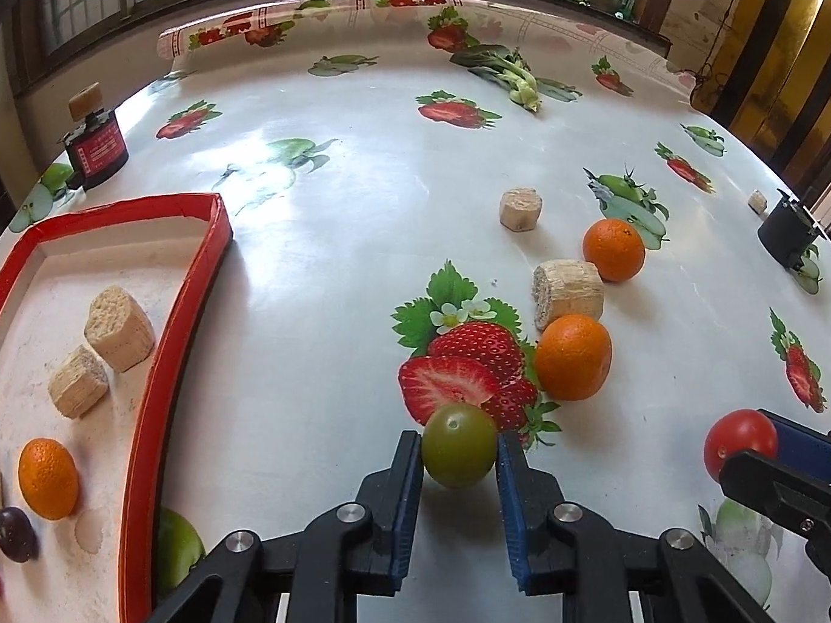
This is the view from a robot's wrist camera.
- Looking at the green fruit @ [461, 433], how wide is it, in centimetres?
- ~2.3 centimetres
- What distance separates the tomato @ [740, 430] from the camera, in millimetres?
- ~101 millimetres
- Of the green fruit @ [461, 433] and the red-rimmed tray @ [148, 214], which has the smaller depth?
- the green fruit
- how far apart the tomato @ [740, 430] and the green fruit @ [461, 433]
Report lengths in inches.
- ~3.9 inches
